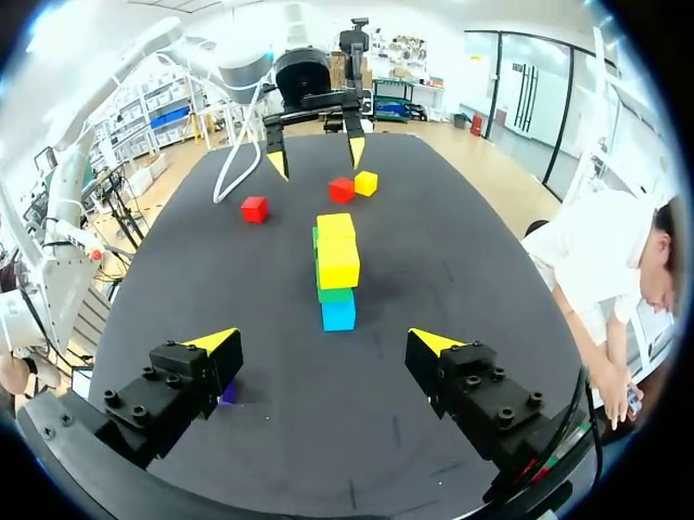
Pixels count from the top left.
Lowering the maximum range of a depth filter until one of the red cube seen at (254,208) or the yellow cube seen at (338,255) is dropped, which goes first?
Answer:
the red cube
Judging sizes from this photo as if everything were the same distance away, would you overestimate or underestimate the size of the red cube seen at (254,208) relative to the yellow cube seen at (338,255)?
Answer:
underestimate
